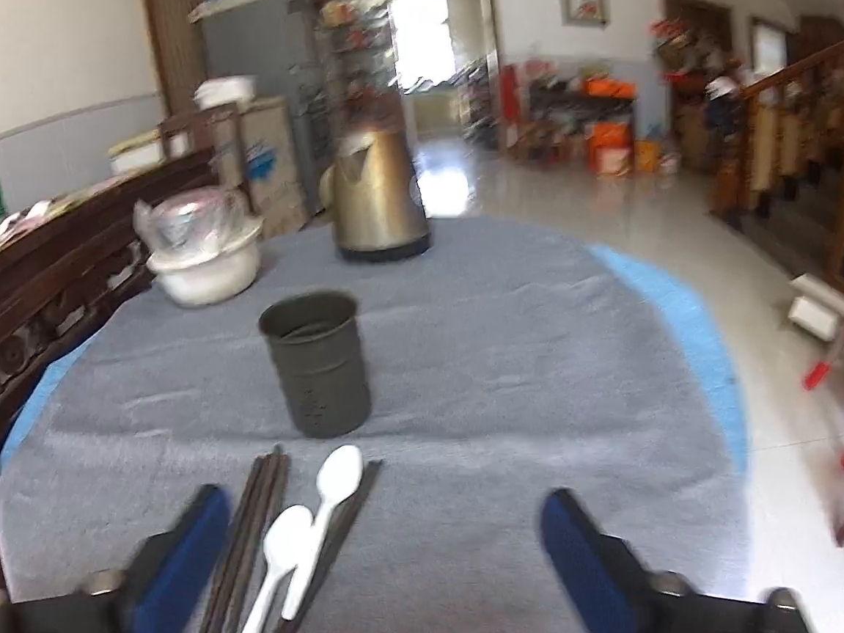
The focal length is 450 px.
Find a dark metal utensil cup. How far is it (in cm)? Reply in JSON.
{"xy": [320, 361], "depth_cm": 33.3}
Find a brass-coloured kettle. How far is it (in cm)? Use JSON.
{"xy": [379, 200], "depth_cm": 61.3}
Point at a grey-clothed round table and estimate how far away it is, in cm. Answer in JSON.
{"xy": [485, 435], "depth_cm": 35.2}
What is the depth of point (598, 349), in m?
0.418
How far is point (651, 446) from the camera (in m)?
0.304
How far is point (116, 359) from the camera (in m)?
0.539
